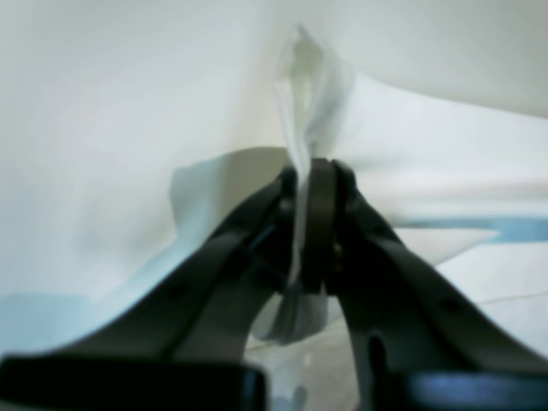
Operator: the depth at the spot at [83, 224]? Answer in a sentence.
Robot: The spot at [83, 224] appears at a camera distance of 17.4 centimeters.
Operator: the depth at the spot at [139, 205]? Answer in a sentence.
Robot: The spot at [139, 205] appears at a camera distance of 17.7 centimeters.
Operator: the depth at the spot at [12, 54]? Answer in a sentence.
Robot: The spot at [12, 54] appears at a camera distance of 17.3 centimeters.
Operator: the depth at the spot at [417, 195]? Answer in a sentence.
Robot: The spot at [417, 195] appears at a camera distance of 17.5 centimeters.
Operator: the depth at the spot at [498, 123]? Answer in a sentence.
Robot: The spot at [498, 123] appears at a camera distance of 18.4 centimeters.
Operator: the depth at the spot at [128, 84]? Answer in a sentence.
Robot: The spot at [128, 84] appears at a camera distance of 18.0 centimeters.
